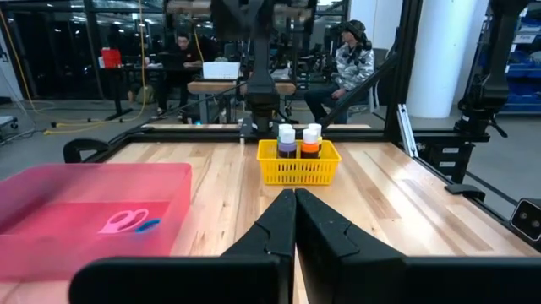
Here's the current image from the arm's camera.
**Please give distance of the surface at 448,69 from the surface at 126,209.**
Around 4677 millimetres, point to point.

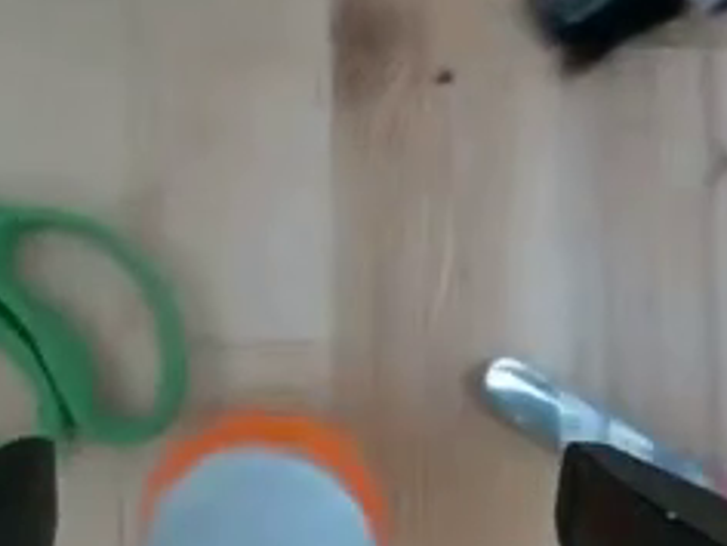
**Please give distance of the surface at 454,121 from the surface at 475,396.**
Around 57 millimetres, point to point.

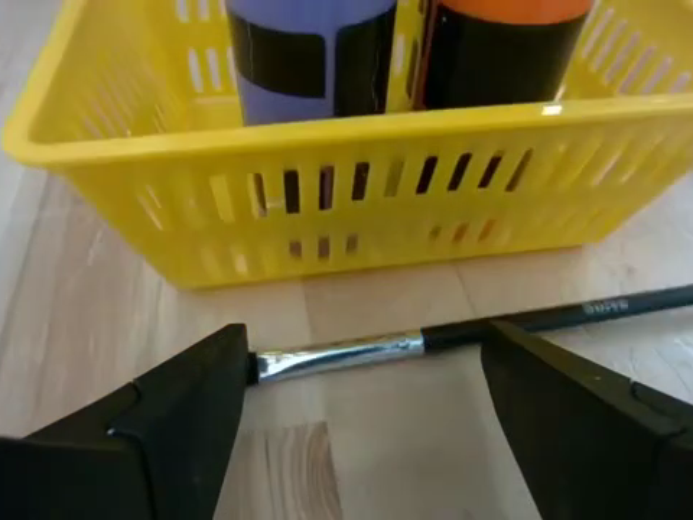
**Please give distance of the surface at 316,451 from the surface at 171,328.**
Around 51 millimetres, point to point.

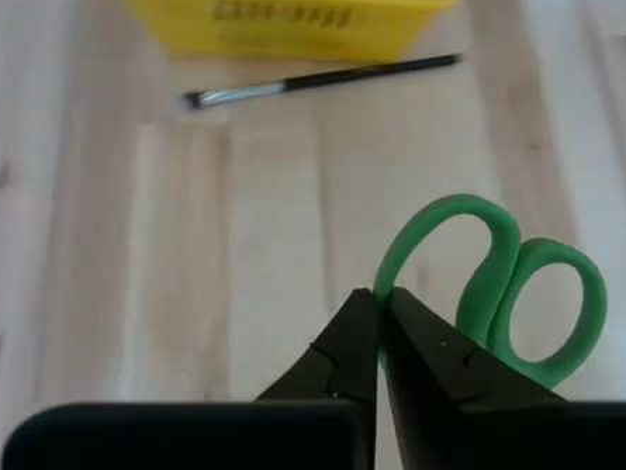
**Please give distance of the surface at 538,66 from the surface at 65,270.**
Around 274 millimetres, point to point.

